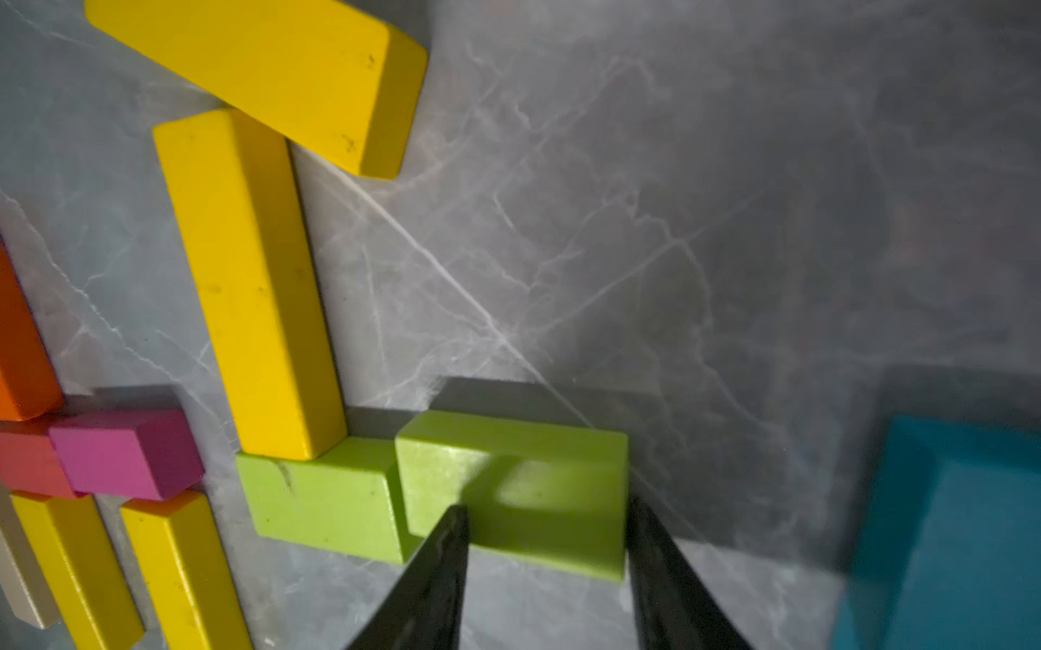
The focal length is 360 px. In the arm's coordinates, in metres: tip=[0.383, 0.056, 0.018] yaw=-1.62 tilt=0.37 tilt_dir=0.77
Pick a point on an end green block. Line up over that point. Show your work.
End green block: at (507, 467)
Spot straight below the gripper: (534, 526)
Gap right in the picture ≈ -0.005 m
Gap up in the picture ≈ 0.019 m
Picture right, in the arm's axes = (cos(yaw), sin(yaw)) = (cos(-1.62), sin(-1.62)) = (-0.049, -0.999)
Picture up, in the arm's axes = (-sin(yaw), cos(yaw)) = (0.999, -0.049)
Move = gap right * picture right + gap up * picture up = -0.005 * (-0.049, -0.999) + 0.019 * (0.999, -0.049) = (0.019, 0.004) m
New position = tip + move = (0.383, 0.056) + (0.019, 0.004) = (0.402, 0.060) m
Distance to move = sqrt(0.019^2 + 0.004^2) = 0.019 m
Lined up to begin with (within 0.02 m)? 0.019 < 0.02, so yes
